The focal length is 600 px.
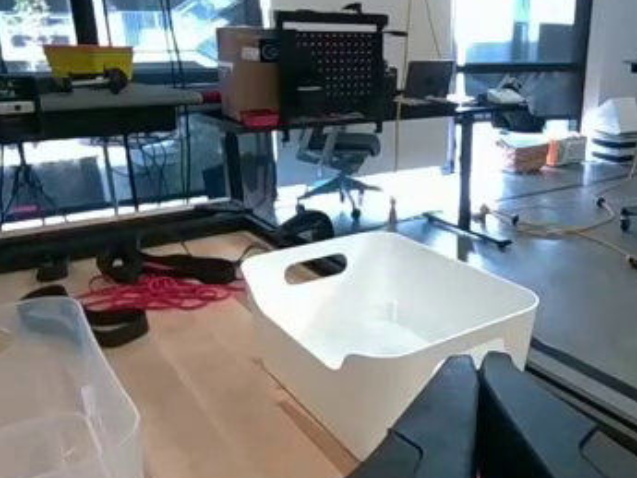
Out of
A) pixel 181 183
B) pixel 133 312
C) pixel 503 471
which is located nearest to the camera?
pixel 503 471

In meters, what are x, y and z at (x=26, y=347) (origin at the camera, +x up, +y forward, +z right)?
(-0.073, 0.427, -0.188)

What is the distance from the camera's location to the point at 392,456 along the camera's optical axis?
2.52 inches

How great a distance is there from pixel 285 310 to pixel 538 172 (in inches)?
198.20

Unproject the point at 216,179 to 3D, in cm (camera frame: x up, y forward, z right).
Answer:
(32.1, 350.9, -53.9)

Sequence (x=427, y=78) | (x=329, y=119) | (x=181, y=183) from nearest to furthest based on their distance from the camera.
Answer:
(x=329, y=119) < (x=427, y=78) < (x=181, y=183)

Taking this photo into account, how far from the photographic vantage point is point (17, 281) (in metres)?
0.685

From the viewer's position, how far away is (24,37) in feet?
10.922

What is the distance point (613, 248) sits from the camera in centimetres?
323.6

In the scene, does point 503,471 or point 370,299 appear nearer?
point 503,471

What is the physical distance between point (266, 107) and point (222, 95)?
25.7 centimetres

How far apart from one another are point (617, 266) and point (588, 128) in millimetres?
2976

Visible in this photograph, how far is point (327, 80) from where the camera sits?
8.571 ft

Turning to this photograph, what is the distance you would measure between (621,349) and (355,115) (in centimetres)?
151.5

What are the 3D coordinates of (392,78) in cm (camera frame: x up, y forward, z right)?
(71.9, 273.1, 34.2)

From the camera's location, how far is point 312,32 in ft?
8.211

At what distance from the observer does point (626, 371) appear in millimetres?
1992

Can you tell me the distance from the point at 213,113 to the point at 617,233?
7.957 ft

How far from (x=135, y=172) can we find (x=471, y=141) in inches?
73.96

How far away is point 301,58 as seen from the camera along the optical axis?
2.528m

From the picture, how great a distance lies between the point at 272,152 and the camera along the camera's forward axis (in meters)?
3.858

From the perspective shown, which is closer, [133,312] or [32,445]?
[32,445]

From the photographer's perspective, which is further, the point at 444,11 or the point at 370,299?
the point at 444,11
